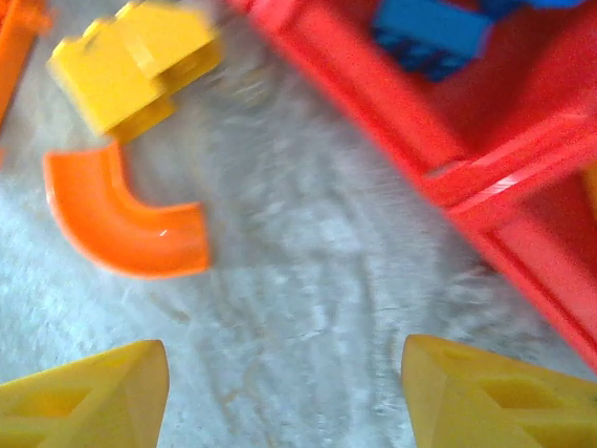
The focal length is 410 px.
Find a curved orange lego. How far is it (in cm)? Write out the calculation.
Location: (136, 239)
Endpoints: (45, 157), (199, 272)
Apparent span = √((199 − 45)² + (272 − 157)²) = 192 px
True span ≈ 8.6 cm
Depth = focal length × true span / apparent span = 410 × 8.6 / 192 = 18.4 cm
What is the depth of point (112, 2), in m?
0.20
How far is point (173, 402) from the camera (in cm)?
20.0
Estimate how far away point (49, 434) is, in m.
0.06
